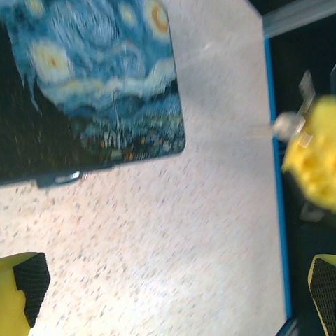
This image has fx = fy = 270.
Query: How much farther forward along the gripper's pointing direction is the box at (69, 92) than the fingertips?
Result: 8.6 cm
Query: Tell me the horizontal and vertical moves to align the end effector with the box at (69, 92).
Result: left 6.1 cm; up 4.2 cm
